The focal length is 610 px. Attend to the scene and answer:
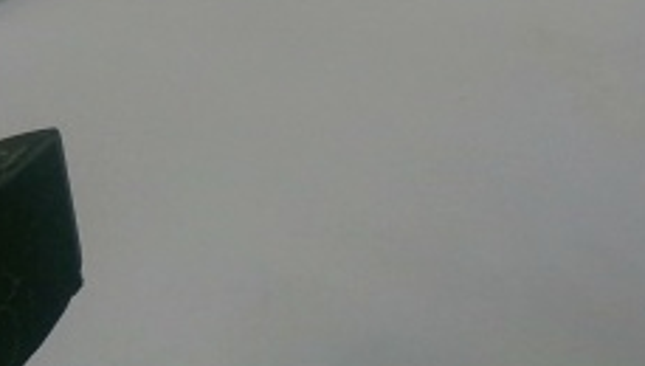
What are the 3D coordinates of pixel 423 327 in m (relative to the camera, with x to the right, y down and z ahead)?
(0.029, 0.041, 0.175)

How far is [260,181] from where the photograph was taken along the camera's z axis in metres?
0.237

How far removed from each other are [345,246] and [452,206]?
0.039 metres

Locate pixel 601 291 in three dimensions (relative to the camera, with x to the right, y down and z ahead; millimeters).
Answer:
(79, 31, 173)

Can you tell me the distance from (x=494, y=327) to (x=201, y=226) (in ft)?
0.354

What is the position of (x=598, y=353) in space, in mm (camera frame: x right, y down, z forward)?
(72, 44, 159)

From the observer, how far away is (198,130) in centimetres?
27.2

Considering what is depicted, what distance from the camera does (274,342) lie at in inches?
7.07

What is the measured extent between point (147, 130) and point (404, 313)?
0.510ft

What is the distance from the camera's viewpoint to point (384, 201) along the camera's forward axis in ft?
0.710

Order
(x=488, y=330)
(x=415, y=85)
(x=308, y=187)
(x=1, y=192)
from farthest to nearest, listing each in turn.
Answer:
1. (x=415, y=85)
2. (x=308, y=187)
3. (x=488, y=330)
4. (x=1, y=192)

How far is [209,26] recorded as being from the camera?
1.159ft

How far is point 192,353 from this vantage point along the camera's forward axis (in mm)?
182

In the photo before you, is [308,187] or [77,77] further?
[77,77]

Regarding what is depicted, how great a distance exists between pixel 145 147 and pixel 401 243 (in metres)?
0.128

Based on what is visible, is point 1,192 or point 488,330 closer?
point 1,192

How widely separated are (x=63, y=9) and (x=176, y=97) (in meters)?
0.172

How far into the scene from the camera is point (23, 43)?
0.379m

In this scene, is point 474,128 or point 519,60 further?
point 519,60

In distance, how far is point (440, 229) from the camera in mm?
202

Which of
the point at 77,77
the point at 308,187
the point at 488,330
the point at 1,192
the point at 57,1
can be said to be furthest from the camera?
the point at 57,1

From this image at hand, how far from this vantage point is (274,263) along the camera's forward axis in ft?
0.666
